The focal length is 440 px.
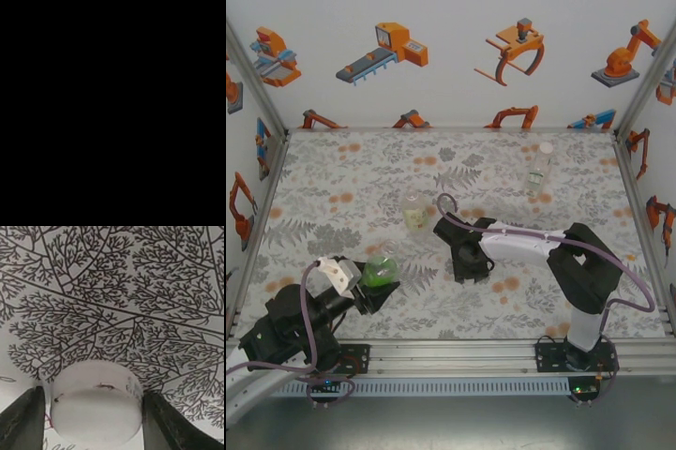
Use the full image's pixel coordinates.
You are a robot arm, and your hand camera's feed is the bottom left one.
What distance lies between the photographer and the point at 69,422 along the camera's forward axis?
13.8 centimetres

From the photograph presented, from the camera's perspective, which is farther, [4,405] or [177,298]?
[4,405]

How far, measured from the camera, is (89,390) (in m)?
0.133

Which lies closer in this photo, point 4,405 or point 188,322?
point 188,322

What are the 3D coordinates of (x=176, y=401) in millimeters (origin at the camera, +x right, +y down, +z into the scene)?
(22, 21, 150)

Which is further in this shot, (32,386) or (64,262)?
(32,386)

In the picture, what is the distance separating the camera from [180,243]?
11.6 centimetres

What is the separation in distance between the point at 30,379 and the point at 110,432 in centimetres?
3.1

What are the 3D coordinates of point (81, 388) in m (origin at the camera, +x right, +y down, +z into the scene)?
(-0.009, 0.015, 0.133)

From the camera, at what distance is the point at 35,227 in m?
0.113

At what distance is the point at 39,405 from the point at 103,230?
0.181 feet

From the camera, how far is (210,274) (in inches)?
4.78

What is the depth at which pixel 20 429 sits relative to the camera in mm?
105

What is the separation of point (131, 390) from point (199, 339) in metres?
0.026

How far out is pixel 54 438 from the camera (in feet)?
0.534

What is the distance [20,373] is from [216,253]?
0.235 ft

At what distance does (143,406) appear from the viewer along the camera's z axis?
140 millimetres
